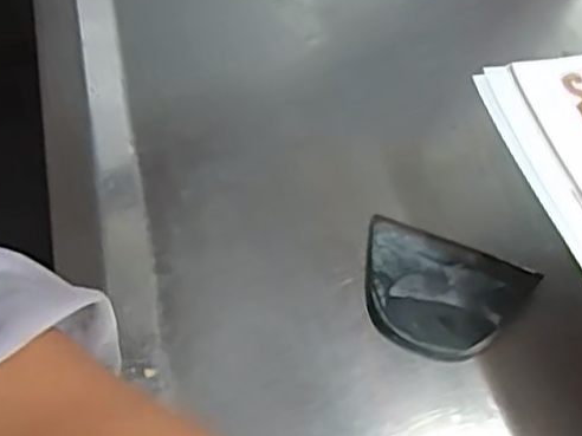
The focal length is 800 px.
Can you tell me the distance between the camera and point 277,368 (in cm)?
36.2

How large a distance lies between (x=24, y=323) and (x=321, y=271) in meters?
0.15

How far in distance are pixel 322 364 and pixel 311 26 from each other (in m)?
0.21

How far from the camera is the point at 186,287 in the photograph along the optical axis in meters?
0.38

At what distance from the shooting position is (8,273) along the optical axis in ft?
0.99

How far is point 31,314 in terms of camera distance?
27.9cm

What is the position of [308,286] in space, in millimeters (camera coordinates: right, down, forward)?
(8, 33, 382)

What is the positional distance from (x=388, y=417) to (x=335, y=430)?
2.4 centimetres

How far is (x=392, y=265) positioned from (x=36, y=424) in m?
0.18

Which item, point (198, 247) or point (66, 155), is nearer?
point (198, 247)

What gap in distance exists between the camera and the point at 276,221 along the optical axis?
15.75 inches

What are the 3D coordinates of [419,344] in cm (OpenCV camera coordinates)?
(5.8, 5.8, 36.4)

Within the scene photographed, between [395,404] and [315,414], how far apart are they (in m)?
0.04

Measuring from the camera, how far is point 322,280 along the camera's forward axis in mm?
383

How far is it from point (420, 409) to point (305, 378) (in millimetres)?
53

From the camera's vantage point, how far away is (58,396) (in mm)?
262

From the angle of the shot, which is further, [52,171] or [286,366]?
[52,171]

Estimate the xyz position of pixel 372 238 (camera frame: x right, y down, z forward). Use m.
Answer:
(0.040, 0.010, 0.394)

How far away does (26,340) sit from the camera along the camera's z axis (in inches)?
10.74

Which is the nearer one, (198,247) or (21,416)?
(21,416)

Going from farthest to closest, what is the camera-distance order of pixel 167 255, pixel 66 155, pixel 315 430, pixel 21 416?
pixel 66 155 → pixel 167 255 → pixel 315 430 → pixel 21 416

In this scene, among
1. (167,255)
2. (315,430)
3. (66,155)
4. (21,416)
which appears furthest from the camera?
(66,155)

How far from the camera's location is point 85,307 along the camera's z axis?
304 millimetres
